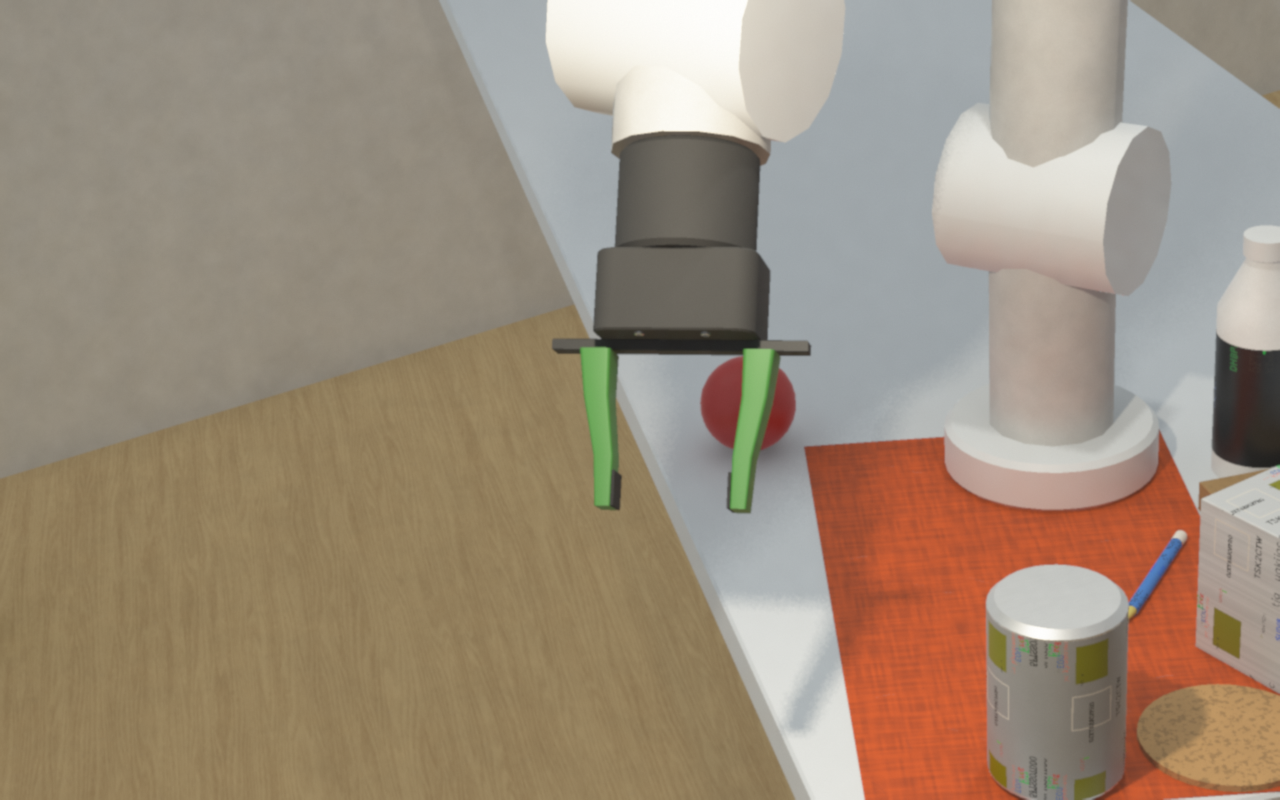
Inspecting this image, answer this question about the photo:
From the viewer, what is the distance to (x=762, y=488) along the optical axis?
1626 millimetres

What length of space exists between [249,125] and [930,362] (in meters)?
2.19

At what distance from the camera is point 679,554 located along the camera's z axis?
3398mm

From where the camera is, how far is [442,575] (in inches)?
133.52

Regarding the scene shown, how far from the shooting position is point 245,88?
3.75 metres

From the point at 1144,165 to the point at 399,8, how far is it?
8.132 feet

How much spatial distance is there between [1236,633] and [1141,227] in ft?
0.93

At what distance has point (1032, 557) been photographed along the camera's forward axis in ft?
4.98

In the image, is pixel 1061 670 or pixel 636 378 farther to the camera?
pixel 636 378

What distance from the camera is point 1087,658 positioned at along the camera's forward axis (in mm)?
1239

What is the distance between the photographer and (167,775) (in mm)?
2992

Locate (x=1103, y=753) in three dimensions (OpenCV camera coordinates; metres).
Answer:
(0.245, 0.187, 1.271)

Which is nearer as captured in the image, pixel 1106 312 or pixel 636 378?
pixel 1106 312

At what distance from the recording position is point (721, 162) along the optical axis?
47.65 inches

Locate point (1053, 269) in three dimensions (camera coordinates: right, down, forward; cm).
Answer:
(26.0, -8.2, 151.1)

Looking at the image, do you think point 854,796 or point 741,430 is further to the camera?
point 854,796

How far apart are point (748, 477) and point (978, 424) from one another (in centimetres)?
44.8
